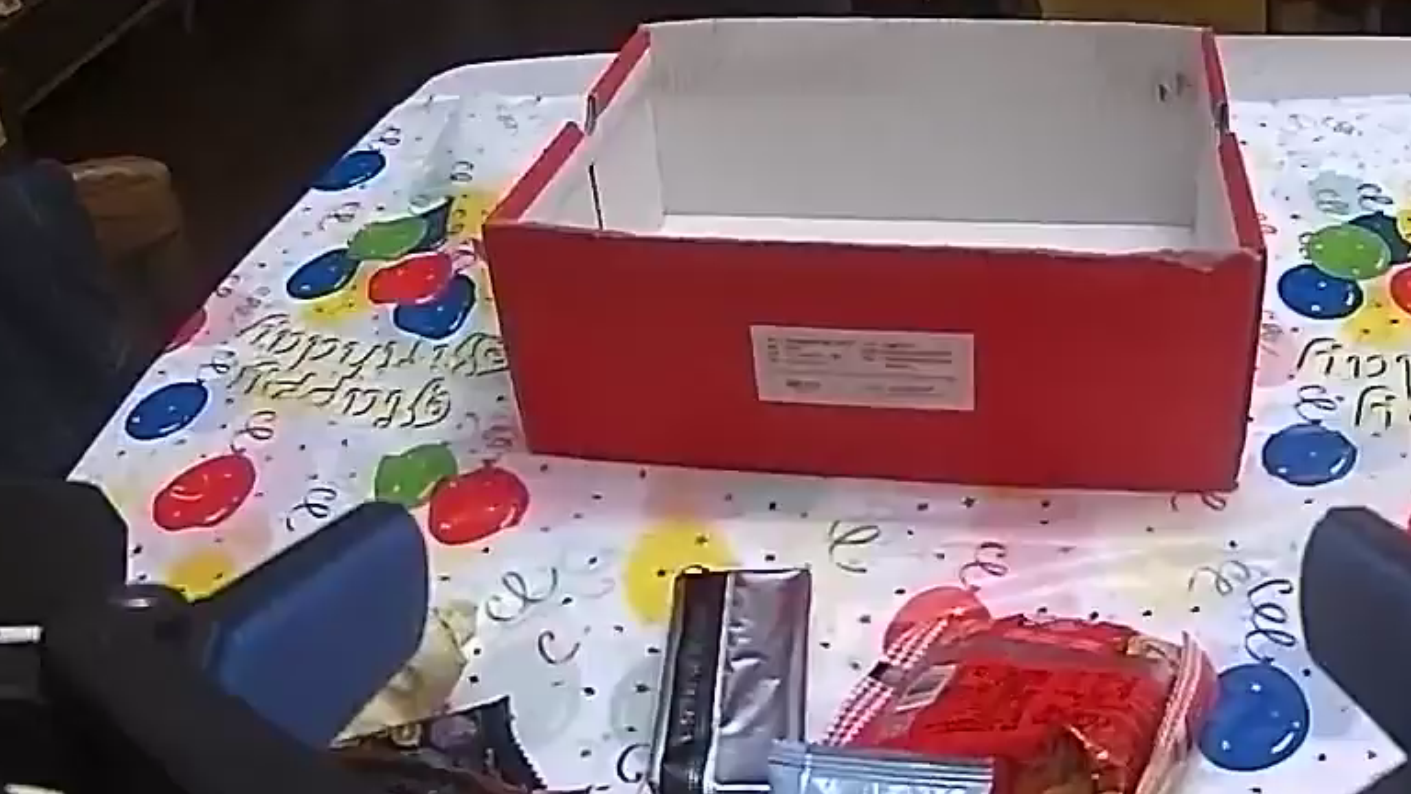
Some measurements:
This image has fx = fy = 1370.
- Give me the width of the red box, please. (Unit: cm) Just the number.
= 27.9
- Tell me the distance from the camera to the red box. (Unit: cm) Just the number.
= 46.6
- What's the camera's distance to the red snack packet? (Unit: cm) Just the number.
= 35.2
